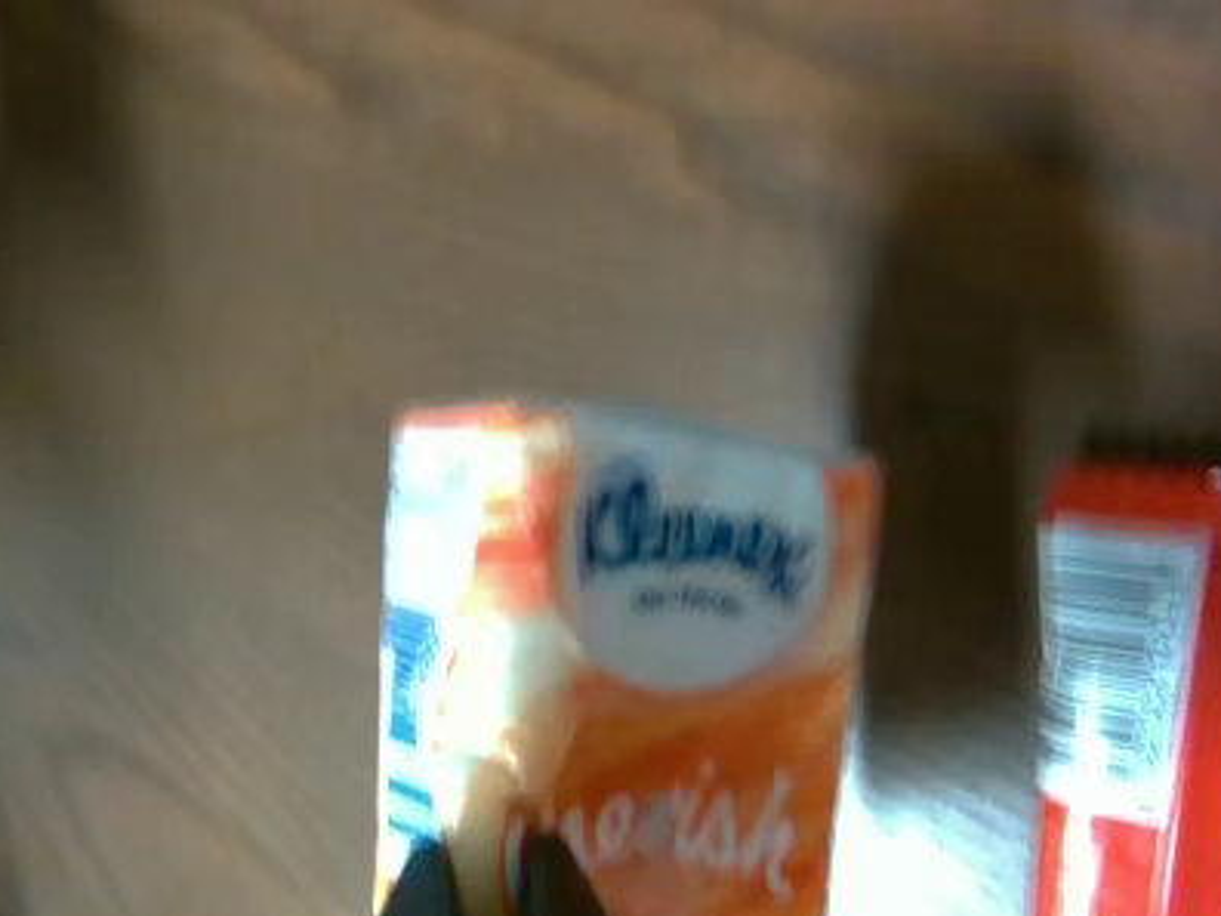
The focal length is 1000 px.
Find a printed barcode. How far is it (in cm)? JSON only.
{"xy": [1117, 575], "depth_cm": 11.5}
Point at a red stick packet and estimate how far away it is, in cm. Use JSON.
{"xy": [1213, 565], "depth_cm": 11.0}
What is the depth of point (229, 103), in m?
0.215
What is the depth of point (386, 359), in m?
0.197
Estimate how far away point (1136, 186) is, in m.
0.115
